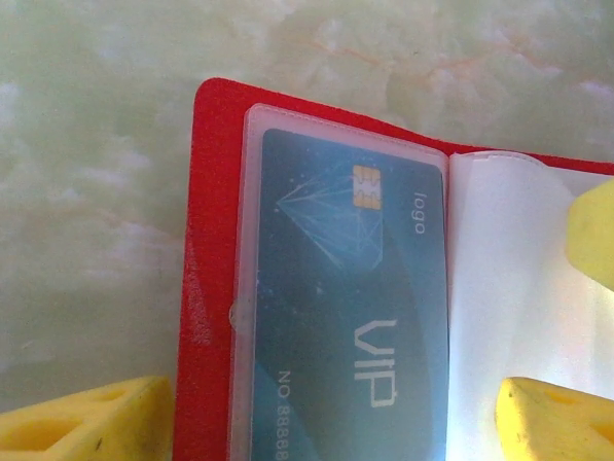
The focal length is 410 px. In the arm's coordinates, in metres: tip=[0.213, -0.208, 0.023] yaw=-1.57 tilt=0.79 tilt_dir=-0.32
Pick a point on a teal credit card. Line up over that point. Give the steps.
Teal credit card: pixel (350, 309)
Going straight down, the gripper lands at: (333, 373)
Gap right in the picture ≈ 0.002 m
Gap up in the picture ≈ 0.015 m
Picture right, in the arm's axes = (cos(yaw), sin(yaw)) = (cos(-1.57), sin(-1.57)) = (0.001, -1.000)
Picture up, in the arm's axes = (-sin(yaw), cos(yaw)) = (1.000, 0.001)
Move = gap right × picture right + gap up × picture up = 0.002 × (0.001, -1.000) + 0.015 × (1.000, 0.001) = (0.015, -0.002) m
Target = tip + move = (0.213, -0.208) + (0.015, -0.002) = (0.228, -0.210) m
Length of the move = √(0.015² + (-0.002)²) = 0.015 m
Lined up before the move (within 0.02 m)? 0.015 < 0.02, so yes
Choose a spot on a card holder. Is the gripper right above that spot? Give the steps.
Card holder: pixel (211, 257)
Going straight down, the gripper lands at: (333, 373)
Gap right in the picture ≈ -0.030 m
Gap up in the picture ≈ 0.024 m
Picture right, in the arm's axes = (cos(yaw), sin(yaw)) = (cos(-1.57), sin(-1.57)) = (0.001, -1.000)
Picture up, in the arm's axes = (-sin(yaw), cos(yaw)) = (1.000, 0.001)
Move = gap right × picture right + gap up × picture up = -0.030 × (0.001, -1.000) + 0.024 × (1.000, 0.001) = (0.024, 0.030) m
Target = tip + move = (0.213, -0.208) + (0.024, 0.030) = (0.237, -0.178) m
Length of the move = √(0.024² + 0.030²) = 0.038 m
Lined up (within 0.02 m)? 0.038 ≥ 0.02, so no
